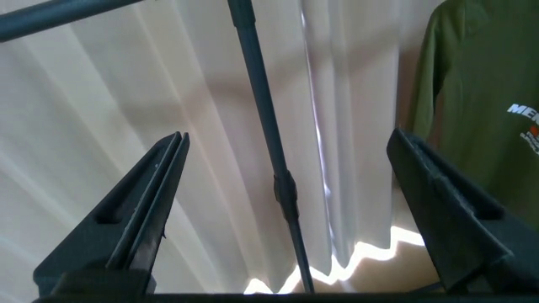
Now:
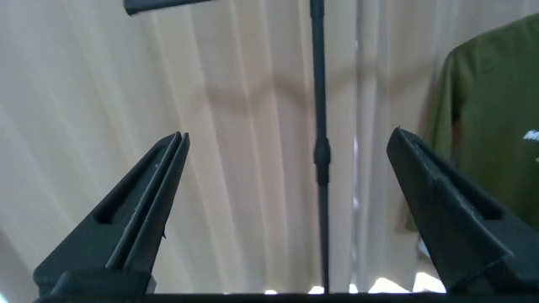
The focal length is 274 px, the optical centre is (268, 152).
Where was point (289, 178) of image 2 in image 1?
[250, 182]
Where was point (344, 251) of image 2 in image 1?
[320, 233]
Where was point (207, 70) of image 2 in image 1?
[115, 83]
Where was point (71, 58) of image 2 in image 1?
out of view
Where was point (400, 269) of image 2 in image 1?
[376, 231]
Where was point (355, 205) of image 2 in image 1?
[327, 191]
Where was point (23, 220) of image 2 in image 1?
out of view
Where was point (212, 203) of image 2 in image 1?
[170, 224]
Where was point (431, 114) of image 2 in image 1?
[397, 87]
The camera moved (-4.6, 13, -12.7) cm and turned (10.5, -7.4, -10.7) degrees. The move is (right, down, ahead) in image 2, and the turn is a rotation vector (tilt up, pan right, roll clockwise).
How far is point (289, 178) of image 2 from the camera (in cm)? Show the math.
In image 1: (250, 182)
Lens distortion: small
With the camera's turn undone = (250, 182) rotated by (-10.5, 7.4, 10.7) degrees = (275, 233)
Disparity in y = 233 - 178 = 55 px
Pixels from centre = 233 - 152 = 81 px
Depth = (focal length · move down - pixels from centre · move ahead) / disparity = (274 · 13 - 81 · (-12.7)) / 55 = (3562 - (-1028.7)) / 55 = 4590.7 / 55 = 83.5 cm
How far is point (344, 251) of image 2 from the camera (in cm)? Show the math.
In image 1: (320, 233)
Lens distortion: small
With the camera's turn undone = (320, 233) rotated by (-10.5, 7.4, 10.7) degrees = (340, 308)
Disparity in y = 308 - 251 = 57 px
Pixels from centre = 308 - 152 = 156 px
Depth = (focal length · move down - pixels from centre · move ahead) / disparity = (274 · 13 - 156 · (-12.7)) / 57 = (3562 - (-1981.2)) / 57 = 5543.2 / 57 = 97.2 cm
